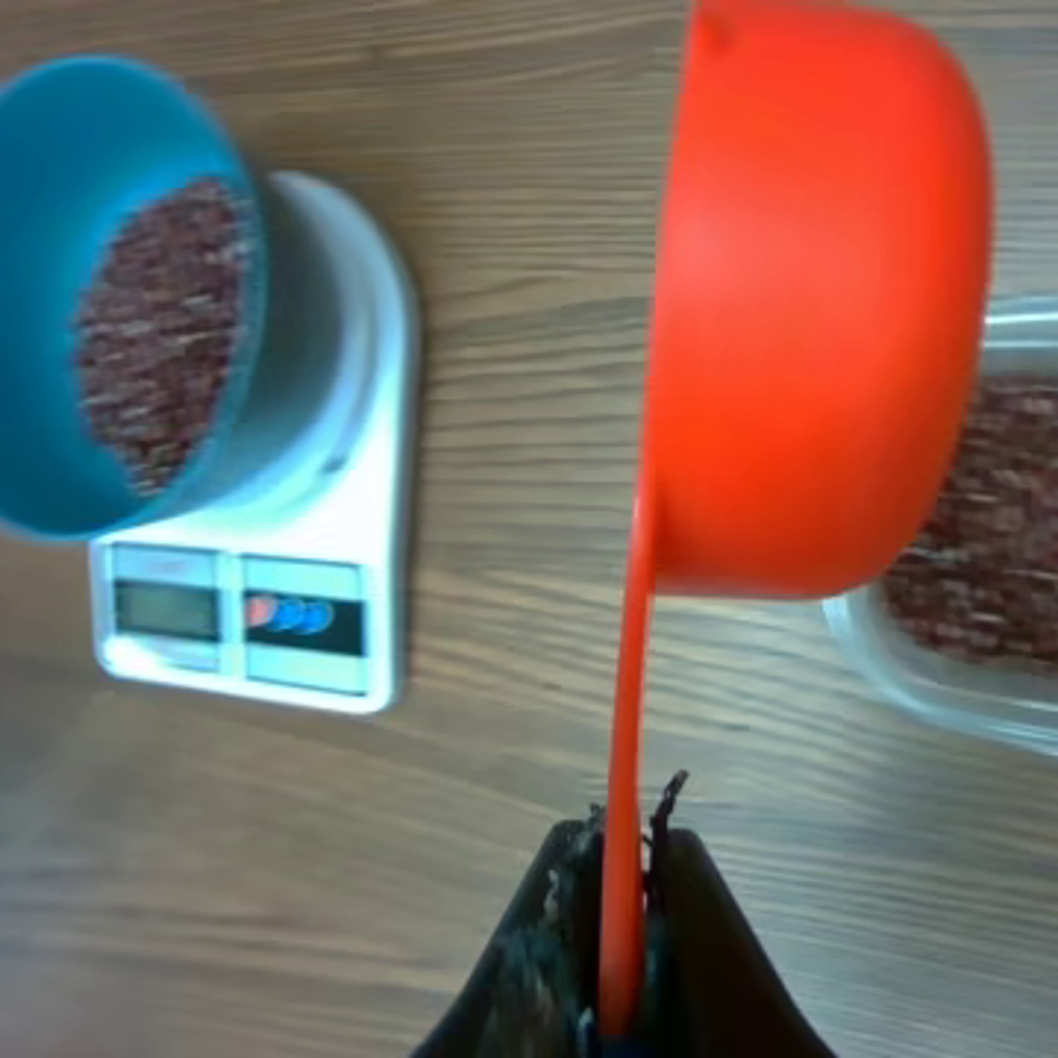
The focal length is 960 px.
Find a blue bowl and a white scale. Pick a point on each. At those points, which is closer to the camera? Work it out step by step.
Blue bowl: at (89, 136), depth ≈ 35.6 cm
White scale: at (248, 589), depth ≈ 39.9 cm
Depths: 35.6 < 39.9
Answer: blue bowl
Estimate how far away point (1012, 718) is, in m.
0.252
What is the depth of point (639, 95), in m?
0.366
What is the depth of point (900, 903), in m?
0.331
